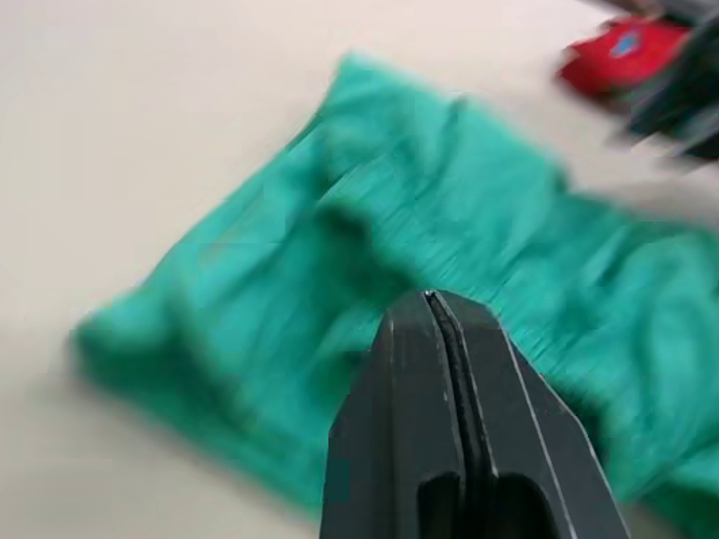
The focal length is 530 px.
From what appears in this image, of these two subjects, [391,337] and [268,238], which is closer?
[391,337]

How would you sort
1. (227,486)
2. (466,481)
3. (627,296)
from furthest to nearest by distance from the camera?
(627,296)
(227,486)
(466,481)

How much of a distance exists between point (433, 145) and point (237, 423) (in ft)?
0.458

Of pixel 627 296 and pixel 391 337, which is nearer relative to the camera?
pixel 391 337

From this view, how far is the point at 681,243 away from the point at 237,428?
0.709ft

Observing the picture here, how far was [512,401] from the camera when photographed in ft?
0.214

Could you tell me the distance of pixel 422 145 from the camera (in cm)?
22.6

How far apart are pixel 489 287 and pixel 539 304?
0.021m

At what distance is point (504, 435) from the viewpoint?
61mm

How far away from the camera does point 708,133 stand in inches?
10.01

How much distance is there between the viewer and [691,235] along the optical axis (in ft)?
0.850

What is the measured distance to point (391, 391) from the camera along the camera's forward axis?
6.5 centimetres

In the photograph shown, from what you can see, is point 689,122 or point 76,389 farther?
point 689,122

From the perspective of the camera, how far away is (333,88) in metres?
0.266

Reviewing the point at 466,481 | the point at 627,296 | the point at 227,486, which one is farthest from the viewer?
the point at 627,296

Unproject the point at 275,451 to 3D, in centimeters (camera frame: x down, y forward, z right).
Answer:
(5.4, 15.7, -2.5)

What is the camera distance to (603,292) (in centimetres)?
20.6

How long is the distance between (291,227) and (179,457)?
0.083 m

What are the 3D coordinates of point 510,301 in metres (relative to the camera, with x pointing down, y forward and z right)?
(0.011, 0.183, 0.052)

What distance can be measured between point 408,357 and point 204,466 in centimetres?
10.6

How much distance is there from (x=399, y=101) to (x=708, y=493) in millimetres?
194

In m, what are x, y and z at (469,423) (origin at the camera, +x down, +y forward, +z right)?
(0.018, 0.063, 0.013)

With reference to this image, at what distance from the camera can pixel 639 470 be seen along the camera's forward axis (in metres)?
0.163
